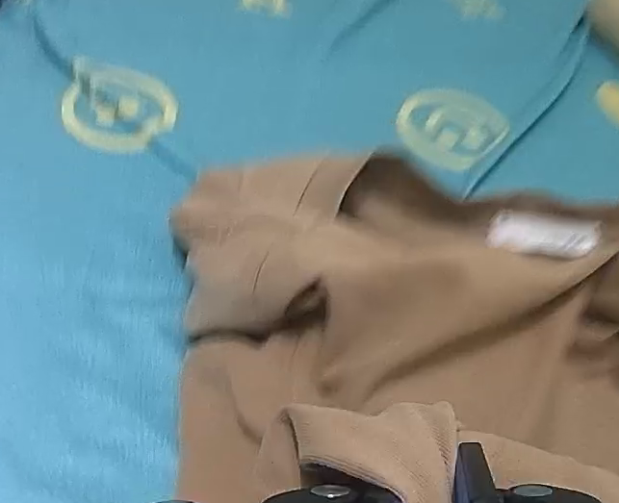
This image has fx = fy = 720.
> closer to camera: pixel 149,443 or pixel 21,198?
Pixel 149,443.
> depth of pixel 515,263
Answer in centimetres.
Roughly 23.8 cm.
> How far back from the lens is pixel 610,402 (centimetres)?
Roughly 24.5 cm.
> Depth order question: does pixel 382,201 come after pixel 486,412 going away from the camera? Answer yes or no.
Yes.
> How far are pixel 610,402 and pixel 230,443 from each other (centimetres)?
Roughly 13.9 cm.
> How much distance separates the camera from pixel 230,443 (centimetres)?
Roughly 23.2 cm.
